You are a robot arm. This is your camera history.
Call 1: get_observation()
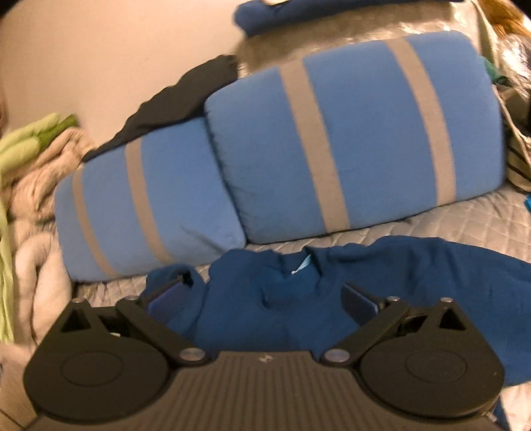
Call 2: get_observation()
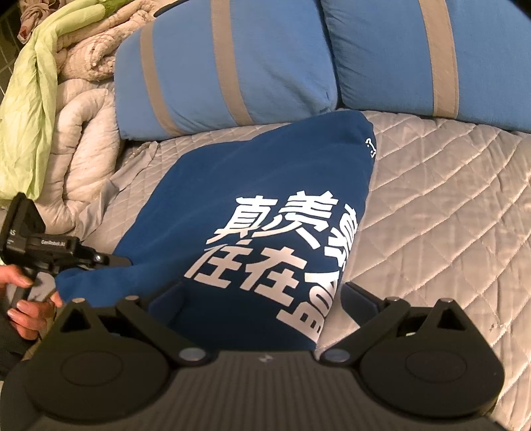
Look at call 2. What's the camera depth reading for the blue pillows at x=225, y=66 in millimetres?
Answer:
about 383 millimeters
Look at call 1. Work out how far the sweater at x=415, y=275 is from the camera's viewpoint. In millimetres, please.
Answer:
about 291 millimeters
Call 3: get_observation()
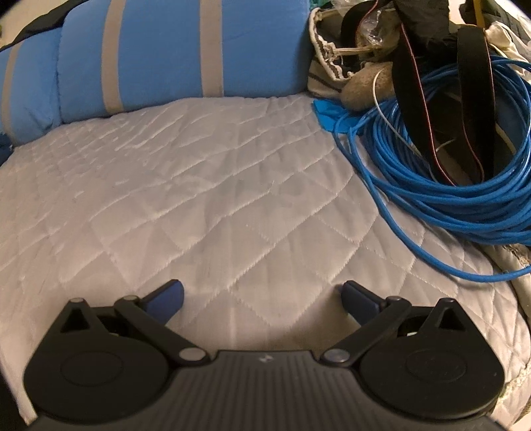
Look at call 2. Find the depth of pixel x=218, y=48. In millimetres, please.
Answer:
about 366 millimeters
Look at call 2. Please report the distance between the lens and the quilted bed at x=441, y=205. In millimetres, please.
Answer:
about 202 millimeters
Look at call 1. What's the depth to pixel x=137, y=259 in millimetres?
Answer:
about 530 millimeters
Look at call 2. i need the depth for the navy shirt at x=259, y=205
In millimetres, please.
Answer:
about 188 millimeters
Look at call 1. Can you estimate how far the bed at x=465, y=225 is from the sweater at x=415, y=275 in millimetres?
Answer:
about 142 millimeters
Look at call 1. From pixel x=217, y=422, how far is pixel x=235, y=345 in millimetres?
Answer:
about 320 millimeters
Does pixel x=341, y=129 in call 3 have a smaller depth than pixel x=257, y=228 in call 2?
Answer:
no
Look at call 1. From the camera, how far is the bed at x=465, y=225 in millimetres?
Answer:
about 309 millimeters
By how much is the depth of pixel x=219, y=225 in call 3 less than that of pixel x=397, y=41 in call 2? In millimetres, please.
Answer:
54 millimeters
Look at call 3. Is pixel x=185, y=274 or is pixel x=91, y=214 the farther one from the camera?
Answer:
pixel x=91, y=214
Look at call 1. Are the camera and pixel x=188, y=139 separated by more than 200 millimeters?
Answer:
yes
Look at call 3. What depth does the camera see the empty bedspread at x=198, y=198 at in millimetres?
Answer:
about 209 millimeters
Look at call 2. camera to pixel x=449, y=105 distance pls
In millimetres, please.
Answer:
about 259 millimeters
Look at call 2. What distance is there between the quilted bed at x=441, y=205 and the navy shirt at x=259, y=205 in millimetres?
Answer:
about 183 millimeters
